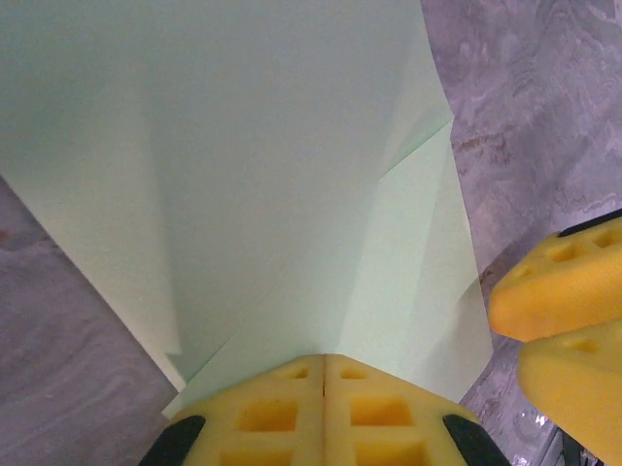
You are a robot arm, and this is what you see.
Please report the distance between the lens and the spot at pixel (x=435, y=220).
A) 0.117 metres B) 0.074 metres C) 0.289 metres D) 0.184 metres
A
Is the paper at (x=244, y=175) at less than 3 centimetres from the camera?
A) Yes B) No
B
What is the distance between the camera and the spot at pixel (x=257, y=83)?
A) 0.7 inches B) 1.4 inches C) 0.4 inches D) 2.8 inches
D
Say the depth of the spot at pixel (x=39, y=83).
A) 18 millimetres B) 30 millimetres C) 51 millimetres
C
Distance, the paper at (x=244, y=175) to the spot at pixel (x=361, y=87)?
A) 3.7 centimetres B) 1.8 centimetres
A
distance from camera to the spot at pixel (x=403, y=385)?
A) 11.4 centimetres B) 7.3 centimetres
B
